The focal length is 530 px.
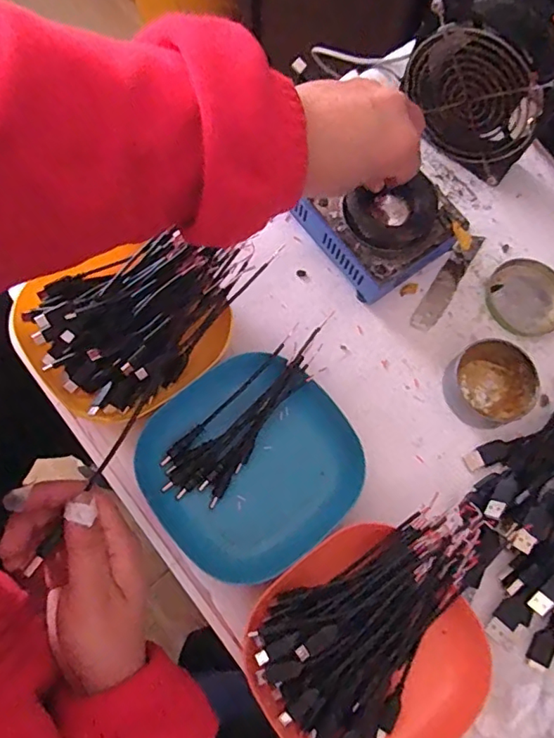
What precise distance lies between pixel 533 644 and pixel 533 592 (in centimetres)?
3.6

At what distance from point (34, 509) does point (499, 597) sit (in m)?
0.309

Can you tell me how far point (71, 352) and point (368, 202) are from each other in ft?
0.804

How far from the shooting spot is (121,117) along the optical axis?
0.251 m

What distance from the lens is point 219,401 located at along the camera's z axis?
0.385 m

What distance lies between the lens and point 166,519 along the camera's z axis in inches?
14.57

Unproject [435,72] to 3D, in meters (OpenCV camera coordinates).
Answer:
(0.127, -0.238, 0.427)

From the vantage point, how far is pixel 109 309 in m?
0.388

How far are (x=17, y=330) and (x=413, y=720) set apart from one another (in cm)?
37.3

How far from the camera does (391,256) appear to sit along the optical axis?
0.400m

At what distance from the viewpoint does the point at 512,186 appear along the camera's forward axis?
0.477 meters

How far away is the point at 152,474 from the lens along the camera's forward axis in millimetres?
371

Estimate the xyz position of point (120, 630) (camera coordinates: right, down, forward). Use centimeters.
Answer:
(-9.1, 15.1, 30.8)

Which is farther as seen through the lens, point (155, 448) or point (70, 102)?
point (155, 448)

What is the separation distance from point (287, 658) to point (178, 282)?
26.3cm

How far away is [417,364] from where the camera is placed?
0.422 meters

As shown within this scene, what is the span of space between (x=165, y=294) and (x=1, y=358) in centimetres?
18.4

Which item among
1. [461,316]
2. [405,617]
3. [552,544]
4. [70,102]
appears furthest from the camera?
[461,316]

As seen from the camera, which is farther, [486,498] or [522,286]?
[522,286]

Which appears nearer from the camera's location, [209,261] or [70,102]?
[70,102]

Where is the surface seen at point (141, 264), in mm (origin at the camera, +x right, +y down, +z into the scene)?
(-101, -78, 396)

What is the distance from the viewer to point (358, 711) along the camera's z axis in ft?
1.087

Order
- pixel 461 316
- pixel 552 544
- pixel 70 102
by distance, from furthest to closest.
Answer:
pixel 461 316
pixel 552 544
pixel 70 102
